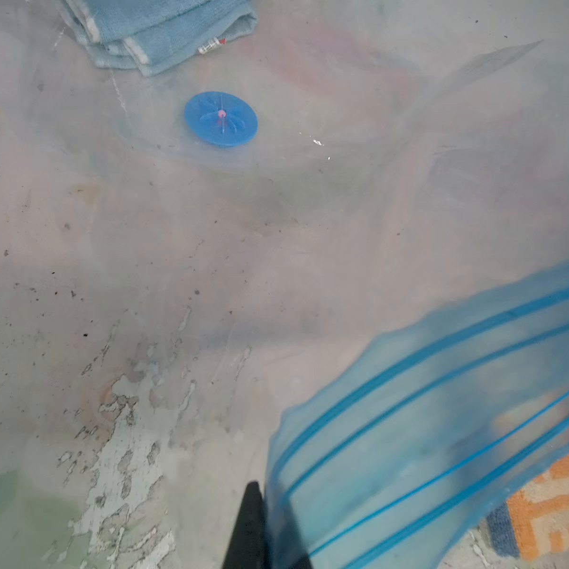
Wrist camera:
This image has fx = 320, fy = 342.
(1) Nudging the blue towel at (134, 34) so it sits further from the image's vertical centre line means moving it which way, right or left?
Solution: left
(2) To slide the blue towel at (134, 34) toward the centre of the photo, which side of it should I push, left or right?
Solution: left
